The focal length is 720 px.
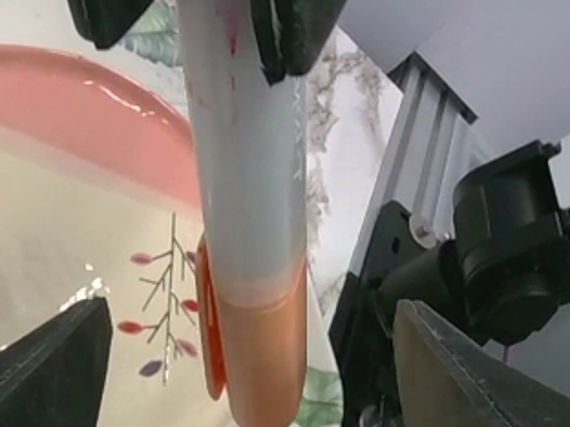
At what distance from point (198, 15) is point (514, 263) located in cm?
31.6

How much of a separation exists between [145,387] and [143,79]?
0.19 m

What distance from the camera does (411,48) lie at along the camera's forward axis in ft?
2.23

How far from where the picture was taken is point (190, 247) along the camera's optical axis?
0.37 m

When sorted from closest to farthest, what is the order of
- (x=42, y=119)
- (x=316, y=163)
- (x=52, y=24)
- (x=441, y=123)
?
(x=42, y=119) → (x=52, y=24) → (x=316, y=163) → (x=441, y=123)

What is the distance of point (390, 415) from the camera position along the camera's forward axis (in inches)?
16.37

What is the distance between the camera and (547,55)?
64.8 centimetres

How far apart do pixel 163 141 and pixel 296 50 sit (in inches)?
12.69

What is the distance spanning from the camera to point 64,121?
348 mm

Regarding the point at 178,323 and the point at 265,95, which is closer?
the point at 265,95

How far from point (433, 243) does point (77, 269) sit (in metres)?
0.30

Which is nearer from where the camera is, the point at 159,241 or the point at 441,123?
the point at 159,241

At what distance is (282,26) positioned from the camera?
0.07 metres

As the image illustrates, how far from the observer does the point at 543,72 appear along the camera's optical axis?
2.162 feet

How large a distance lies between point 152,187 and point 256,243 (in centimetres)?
26.9

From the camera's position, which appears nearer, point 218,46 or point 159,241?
point 218,46

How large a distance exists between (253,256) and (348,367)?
32.0 cm

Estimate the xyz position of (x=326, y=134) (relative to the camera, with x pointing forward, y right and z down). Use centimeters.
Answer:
(53.0, 3.0, -5.9)

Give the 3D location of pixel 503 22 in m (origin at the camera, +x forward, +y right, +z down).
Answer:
(0.641, 0.195, -0.170)

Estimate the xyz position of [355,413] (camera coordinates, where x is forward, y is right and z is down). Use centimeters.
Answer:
(40.5, 4.0, 11.4)

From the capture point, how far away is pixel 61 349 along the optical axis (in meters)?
0.12

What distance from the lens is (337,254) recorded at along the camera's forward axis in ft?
1.54

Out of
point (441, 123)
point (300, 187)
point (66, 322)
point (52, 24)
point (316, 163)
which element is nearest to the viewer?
point (300, 187)
